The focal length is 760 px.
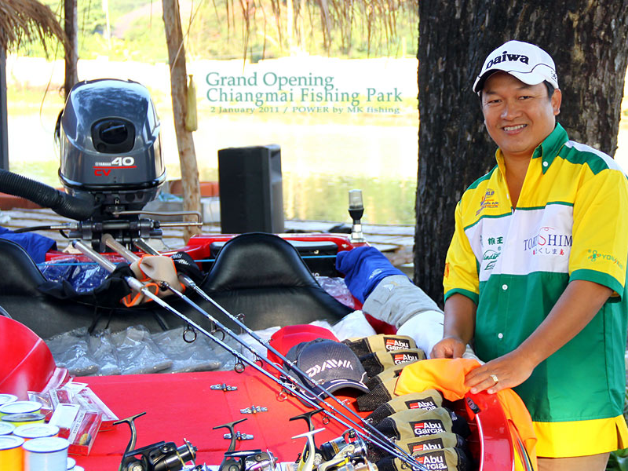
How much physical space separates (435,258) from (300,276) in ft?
2.44

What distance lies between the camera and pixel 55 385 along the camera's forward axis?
8.74 ft

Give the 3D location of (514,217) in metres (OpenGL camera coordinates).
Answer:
(0.58, 0.05, -2.22)

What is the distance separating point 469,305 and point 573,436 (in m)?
0.54

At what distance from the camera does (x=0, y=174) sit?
387 cm

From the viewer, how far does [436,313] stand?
3.31 meters

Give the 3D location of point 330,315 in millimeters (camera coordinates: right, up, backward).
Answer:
(85, -423, -4050)

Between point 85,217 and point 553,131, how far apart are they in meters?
2.57

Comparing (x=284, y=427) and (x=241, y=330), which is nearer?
(x=284, y=427)

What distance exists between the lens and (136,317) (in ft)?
12.7

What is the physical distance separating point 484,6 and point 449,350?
193cm

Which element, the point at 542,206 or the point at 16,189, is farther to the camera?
the point at 16,189

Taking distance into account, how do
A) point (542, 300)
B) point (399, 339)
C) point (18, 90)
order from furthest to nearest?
point (18, 90), point (399, 339), point (542, 300)

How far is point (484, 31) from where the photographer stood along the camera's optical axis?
3.59 m

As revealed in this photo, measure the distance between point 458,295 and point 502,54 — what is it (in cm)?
78

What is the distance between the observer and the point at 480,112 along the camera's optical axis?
3737mm

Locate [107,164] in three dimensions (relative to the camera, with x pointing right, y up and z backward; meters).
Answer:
(-1.09, 0.38, -4.04)

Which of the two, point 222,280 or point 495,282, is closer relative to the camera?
point 495,282

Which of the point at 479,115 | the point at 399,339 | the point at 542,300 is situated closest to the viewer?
the point at 542,300

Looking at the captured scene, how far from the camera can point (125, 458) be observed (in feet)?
5.96

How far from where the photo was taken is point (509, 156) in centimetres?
228

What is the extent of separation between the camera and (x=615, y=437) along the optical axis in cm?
210

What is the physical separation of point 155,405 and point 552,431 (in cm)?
132
